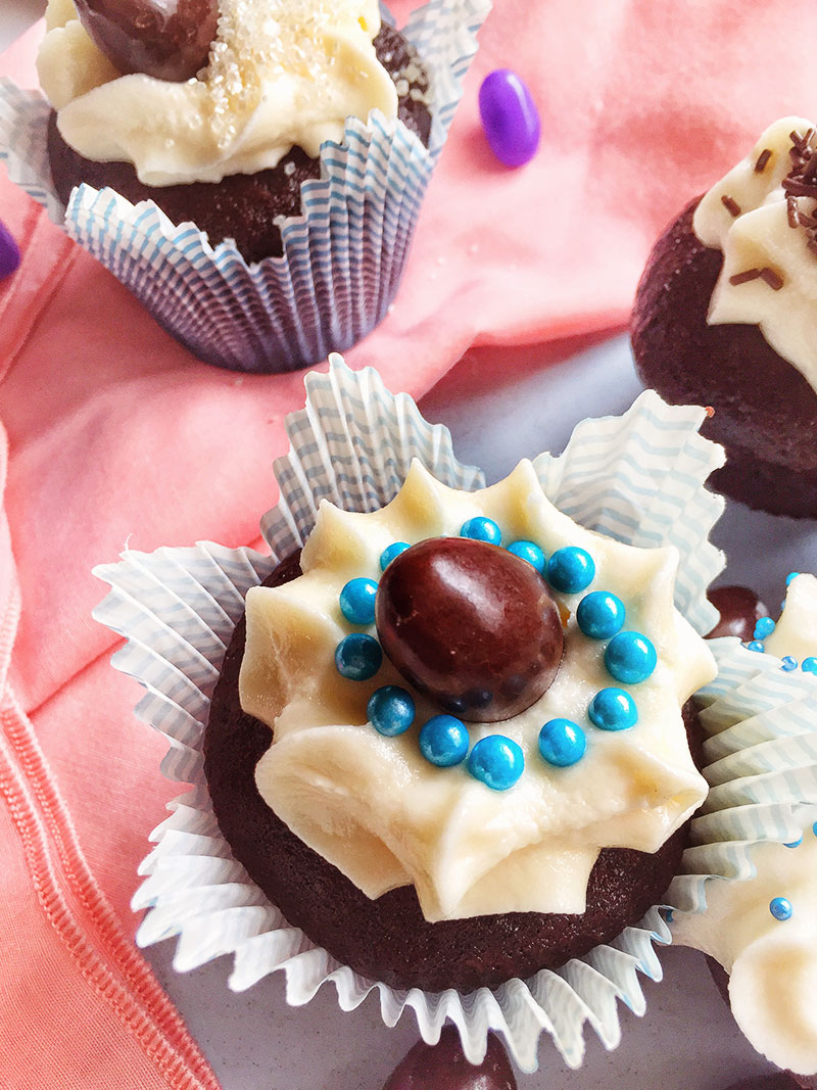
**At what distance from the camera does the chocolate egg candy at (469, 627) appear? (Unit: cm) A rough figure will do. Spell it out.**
Eighteen centimetres.

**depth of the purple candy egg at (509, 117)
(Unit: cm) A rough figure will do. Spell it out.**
Twenty-nine centimetres.

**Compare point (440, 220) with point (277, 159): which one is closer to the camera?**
Point (277, 159).

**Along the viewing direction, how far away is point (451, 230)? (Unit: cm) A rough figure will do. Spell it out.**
Twenty-nine centimetres.

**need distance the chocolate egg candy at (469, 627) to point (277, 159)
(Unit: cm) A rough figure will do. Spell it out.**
Ten centimetres.

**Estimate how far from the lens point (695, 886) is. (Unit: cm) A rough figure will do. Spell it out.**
Twenty-one centimetres.

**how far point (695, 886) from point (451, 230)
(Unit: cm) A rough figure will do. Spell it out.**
Fourteen centimetres.

